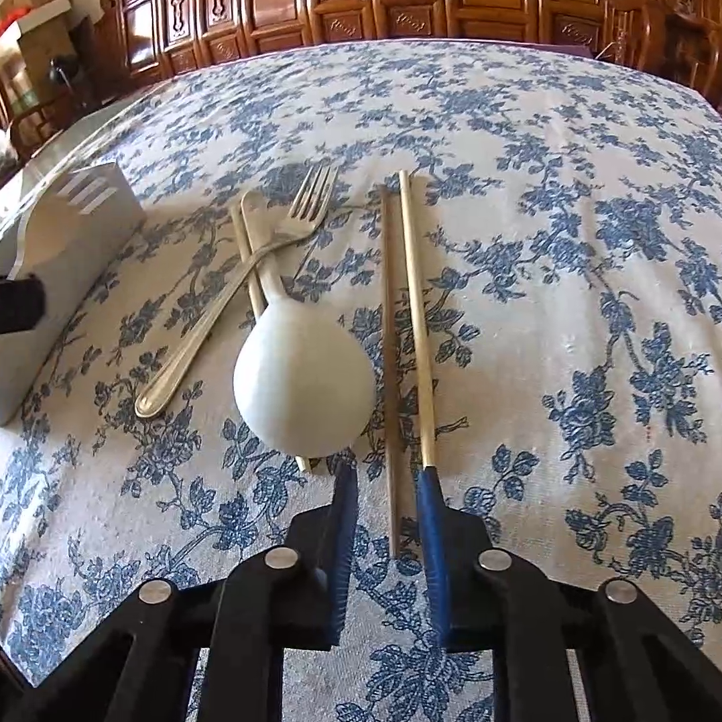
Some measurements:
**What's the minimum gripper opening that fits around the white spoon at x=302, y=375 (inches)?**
roughly 2.1 in

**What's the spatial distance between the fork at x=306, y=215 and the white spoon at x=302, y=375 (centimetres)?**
roughly 13.4 cm

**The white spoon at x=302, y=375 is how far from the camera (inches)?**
roughly 5.6 in

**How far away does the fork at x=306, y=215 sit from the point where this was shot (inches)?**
roughly 9.1 in

